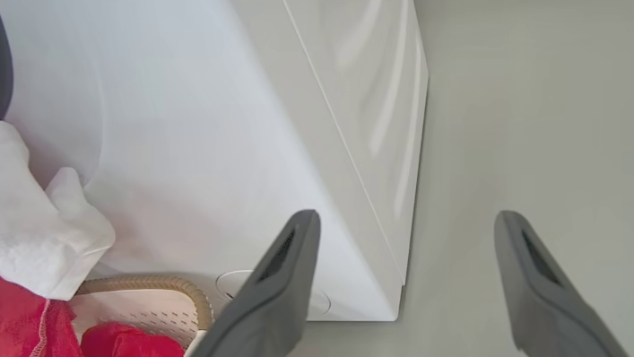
Which sits in front relative to the camera, the point at <594, 95> or the point at <352, 282>?
The point at <352, 282>
Work out how far the point at <243, 117> is from the camera's viewpoint.
270 mm
What depth does the camera see the point at <316, 164> at?
295 mm
What is the distance between the camera and the point at <290, 190>?
313 mm
Need depth of the point at <381, 81> from the camera.
450 mm
Compute the depth of the point at <64, 86> in camera coordinates.
307 mm
Measure the point at <243, 117> to the point at <594, 95>, straight line.
559 mm
